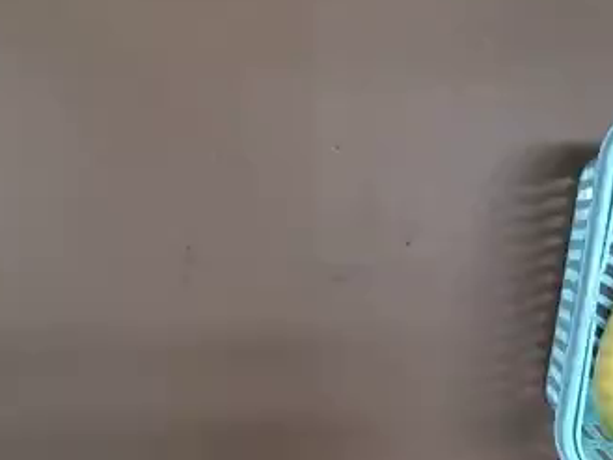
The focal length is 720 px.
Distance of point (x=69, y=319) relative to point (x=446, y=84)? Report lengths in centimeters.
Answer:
39 cm
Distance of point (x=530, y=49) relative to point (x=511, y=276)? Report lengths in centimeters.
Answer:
20 cm
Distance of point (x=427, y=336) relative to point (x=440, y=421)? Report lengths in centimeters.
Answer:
8 cm
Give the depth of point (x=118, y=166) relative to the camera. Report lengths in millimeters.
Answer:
648 mm
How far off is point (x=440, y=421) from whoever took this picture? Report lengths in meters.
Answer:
0.62 m
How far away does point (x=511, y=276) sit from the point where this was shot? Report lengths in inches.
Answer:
24 in
